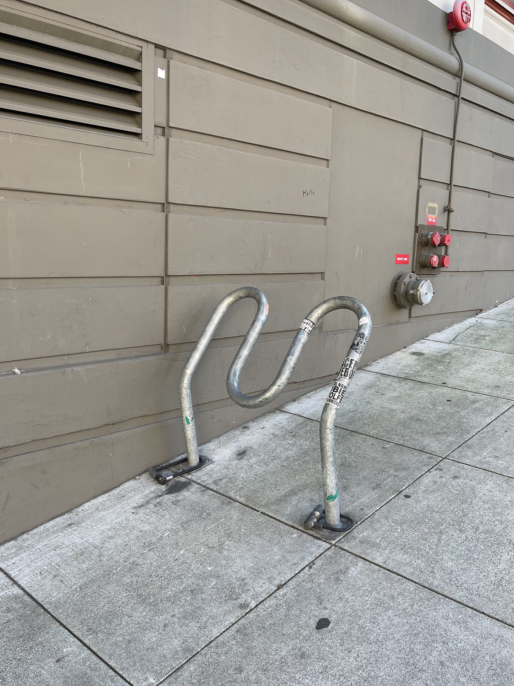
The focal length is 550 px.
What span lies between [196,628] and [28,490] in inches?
48.3

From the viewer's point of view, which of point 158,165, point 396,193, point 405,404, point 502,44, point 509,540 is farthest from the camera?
point 502,44

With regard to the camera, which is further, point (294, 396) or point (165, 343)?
point (294, 396)

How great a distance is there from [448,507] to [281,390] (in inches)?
41.3

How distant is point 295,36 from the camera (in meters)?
3.77

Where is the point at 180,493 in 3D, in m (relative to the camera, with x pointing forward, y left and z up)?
(3.13, 0.42, -0.84)

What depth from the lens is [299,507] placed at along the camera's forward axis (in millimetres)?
2931

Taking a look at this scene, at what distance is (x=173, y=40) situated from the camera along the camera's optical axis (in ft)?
10.3

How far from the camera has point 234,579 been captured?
7.98 feet

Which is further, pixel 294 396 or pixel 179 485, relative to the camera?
pixel 294 396

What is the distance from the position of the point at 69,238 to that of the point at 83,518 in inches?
58.2

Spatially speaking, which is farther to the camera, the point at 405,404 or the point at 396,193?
the point at 396,193

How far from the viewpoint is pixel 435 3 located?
201 inches

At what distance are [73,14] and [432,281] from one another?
13.0 ft

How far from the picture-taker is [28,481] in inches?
114

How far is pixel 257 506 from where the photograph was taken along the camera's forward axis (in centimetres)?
297

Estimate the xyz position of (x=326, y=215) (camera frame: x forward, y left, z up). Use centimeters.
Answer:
(421, -54, 98)

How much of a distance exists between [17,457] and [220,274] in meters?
1.59

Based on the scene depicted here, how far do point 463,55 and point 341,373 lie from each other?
14.6 feet

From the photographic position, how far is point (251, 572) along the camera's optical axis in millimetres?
2467

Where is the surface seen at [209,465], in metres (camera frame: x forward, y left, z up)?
(3.42, 0.29, -0.75)

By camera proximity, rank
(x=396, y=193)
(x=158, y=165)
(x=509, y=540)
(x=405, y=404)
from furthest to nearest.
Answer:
(x=396, y=193) → (x=405, y=404) → (x=158, y=165) → (x=509, y=540)

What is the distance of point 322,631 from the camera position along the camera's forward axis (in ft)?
6.94
